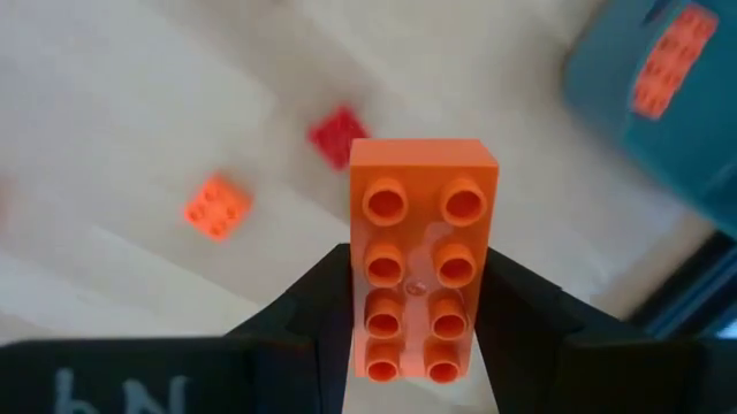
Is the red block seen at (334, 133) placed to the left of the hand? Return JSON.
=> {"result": true}
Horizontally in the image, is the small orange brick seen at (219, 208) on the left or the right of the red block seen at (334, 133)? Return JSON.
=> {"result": "left"}
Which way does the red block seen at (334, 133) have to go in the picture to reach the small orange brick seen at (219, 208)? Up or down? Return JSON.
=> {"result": "down"}
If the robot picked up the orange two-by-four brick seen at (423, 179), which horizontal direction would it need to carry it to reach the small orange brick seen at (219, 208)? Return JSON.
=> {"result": "left"}
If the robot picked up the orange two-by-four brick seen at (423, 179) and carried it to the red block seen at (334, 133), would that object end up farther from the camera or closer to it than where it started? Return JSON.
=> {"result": "farther"}
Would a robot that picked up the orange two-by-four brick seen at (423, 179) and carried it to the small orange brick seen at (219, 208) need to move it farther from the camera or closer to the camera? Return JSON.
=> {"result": "farther"}
